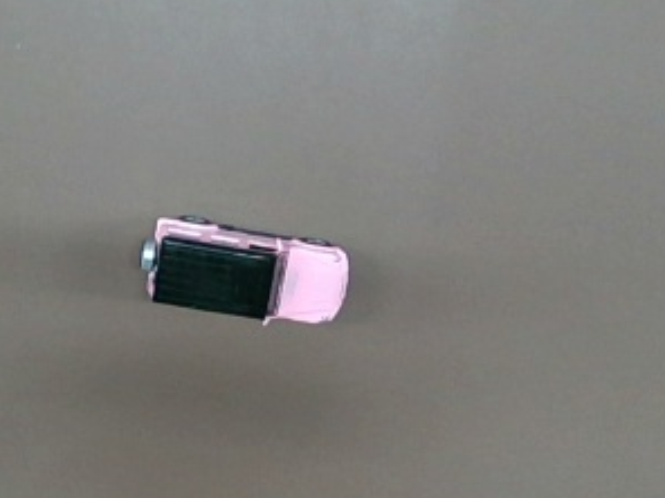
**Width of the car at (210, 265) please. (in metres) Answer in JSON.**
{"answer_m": 0.051}

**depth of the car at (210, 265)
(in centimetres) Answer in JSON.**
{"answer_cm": 52.6}

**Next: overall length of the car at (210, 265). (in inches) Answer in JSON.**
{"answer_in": 5.0}

